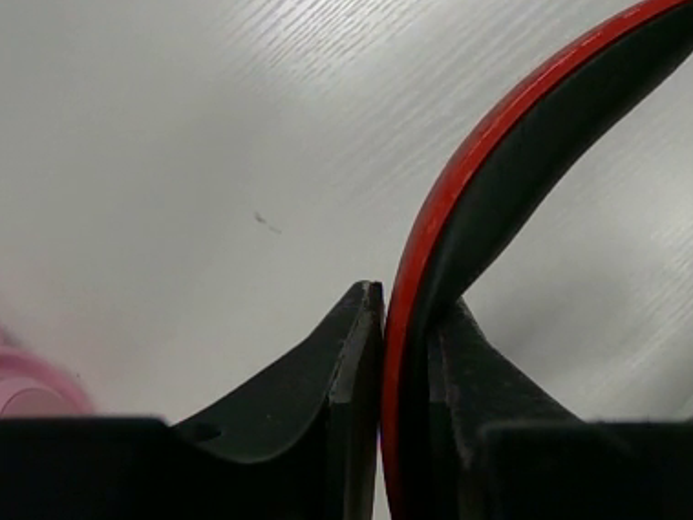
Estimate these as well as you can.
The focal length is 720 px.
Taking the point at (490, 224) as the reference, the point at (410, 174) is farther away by 8 in.
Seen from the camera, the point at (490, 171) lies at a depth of 5 in.
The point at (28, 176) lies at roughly 13 in from the camera.
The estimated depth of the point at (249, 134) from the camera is 13 in.
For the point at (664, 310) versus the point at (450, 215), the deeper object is the point at (664, 310).
